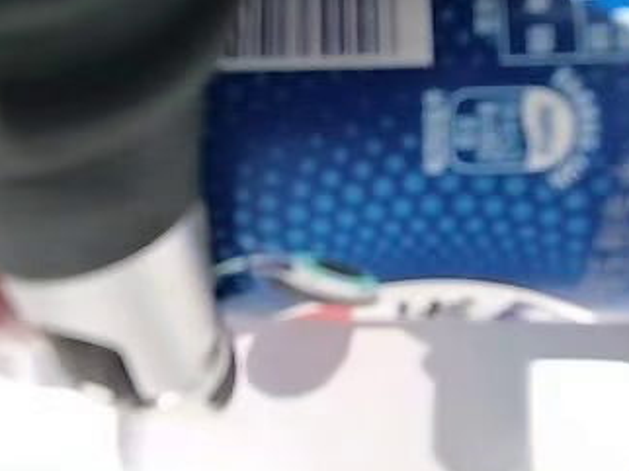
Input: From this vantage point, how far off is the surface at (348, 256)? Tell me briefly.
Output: That's 3.4 inches.
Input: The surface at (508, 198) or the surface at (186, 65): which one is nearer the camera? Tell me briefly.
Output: The surface at (186, 65), by the look of it.
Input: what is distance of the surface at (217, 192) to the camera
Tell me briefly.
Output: Depth: 3.4 inches.
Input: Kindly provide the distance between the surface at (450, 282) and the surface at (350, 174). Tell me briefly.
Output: Best guess: 0.9 inches.
